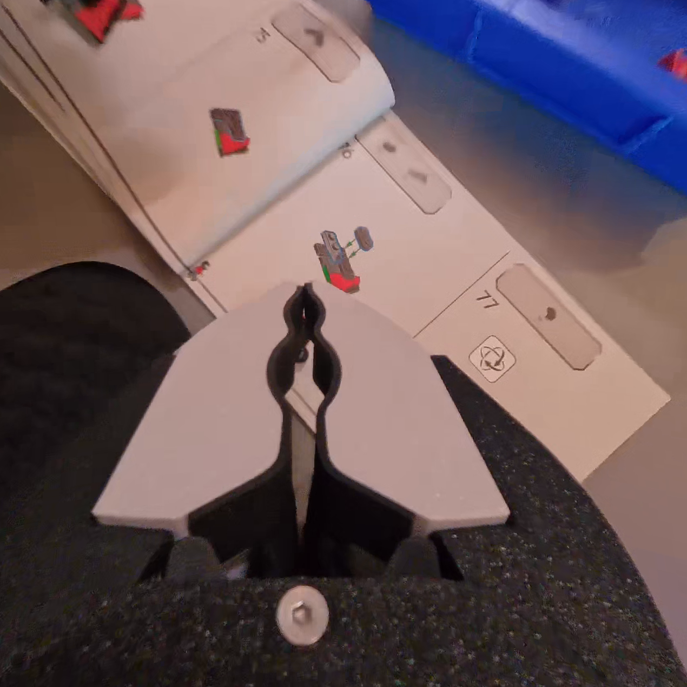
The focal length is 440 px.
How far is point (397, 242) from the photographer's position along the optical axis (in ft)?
0.66

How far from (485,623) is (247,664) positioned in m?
0.03

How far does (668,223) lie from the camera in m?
0.21

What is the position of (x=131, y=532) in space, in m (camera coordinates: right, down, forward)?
(-0.031, 0.027, 0.062)

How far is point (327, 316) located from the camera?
107 millimetres

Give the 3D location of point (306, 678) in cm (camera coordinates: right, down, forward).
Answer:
(-0.4, 3.4, 4.7)

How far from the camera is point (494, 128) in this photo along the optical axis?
0.21m

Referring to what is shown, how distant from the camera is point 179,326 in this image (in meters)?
0.18

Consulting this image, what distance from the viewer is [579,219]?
207 millimetres

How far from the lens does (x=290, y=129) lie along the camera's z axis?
18.8 cm

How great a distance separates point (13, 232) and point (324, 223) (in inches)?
5.75

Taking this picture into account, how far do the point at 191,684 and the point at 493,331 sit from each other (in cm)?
18.1

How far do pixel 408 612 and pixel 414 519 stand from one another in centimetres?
1.5

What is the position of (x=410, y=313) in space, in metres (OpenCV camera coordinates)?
(0.030, -0.015, 0.200)

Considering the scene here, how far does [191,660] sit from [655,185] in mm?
254

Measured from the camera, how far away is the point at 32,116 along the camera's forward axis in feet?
0.63

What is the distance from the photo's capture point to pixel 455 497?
7.0 centimetres
